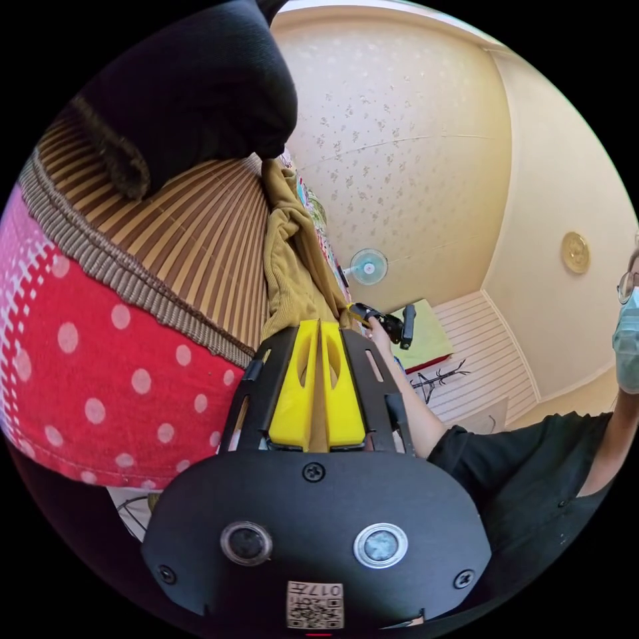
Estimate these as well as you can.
<question>Tell me which of the khaki long sleeve at (293, 265) and the point at (188, 196) is more distant from the lens.</question>
<answer>the khaki long sleeve at (293, 265)</answer>
<question>Is the point at (400, 216) or the point at (454, 284) the nearer one?</question>
<answer>the point at (400, 216)</answer>
<question>Between the point at (436, 227) and the point at (426, 329), how much farther out is the latter? I need it in metres.</question>
<answer>0.78m</answer>
<question>Ranking the point at (341, 406) and the point at (470, 270) by distance from the camera, which comes out farther?</question>
<answer>the point at (470, 270)</answer>
<question>How far apart are the khaki long sleeve at (293, 265) and the point at (454, 284) in real space, point to point? I need it in metres.</question>
<answer>3.38m</answer>
